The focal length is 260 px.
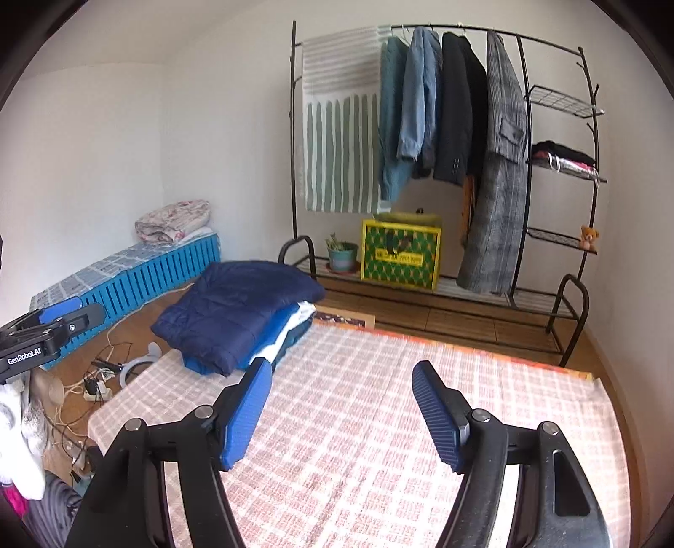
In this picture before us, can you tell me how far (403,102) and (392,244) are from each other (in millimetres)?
580

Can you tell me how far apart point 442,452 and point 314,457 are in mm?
373

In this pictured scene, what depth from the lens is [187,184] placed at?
1996 millimetres

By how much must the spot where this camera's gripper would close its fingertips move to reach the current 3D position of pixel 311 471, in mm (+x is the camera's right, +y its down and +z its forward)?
(-48, 250, 215)

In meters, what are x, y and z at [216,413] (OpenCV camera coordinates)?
(-0.043, 0.041, 0.075)

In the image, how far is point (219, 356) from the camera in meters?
0.43

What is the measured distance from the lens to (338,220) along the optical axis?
1.48 m

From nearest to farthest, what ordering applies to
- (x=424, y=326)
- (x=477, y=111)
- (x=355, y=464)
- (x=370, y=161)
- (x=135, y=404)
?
(x=355, y=464), (x=135, y=404), (x=477, y=111), (x=370, y=161), (x=424, y=326)

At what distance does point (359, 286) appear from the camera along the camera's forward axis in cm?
160.3

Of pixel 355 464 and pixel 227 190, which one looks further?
pixel 227 190

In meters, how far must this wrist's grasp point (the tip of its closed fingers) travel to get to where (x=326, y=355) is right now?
0.48

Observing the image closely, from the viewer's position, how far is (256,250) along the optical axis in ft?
6.58

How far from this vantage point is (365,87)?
84.3 cm

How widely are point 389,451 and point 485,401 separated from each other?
0.745ft

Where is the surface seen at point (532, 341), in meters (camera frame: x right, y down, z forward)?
(0.988, 0.248, 1.053)

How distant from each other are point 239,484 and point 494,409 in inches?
19.23

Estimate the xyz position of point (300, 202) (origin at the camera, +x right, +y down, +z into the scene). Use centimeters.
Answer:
(-20.8, -48.2, 130.7)

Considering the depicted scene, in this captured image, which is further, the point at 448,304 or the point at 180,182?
the point at 180,182

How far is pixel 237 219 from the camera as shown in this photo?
76.61 inches

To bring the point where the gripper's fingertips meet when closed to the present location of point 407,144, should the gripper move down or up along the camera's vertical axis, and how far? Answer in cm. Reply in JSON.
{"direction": "up", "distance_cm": 49.0}

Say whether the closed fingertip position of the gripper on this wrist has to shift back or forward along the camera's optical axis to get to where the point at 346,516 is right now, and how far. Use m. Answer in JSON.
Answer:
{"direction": "forward", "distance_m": 0.144}

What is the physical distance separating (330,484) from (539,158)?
1.19 m

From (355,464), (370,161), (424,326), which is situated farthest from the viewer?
(424,326)

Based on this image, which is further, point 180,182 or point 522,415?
point 180,182

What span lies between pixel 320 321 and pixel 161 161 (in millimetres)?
2695

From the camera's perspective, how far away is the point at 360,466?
1.156 ft

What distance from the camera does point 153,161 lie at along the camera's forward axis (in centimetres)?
201.1
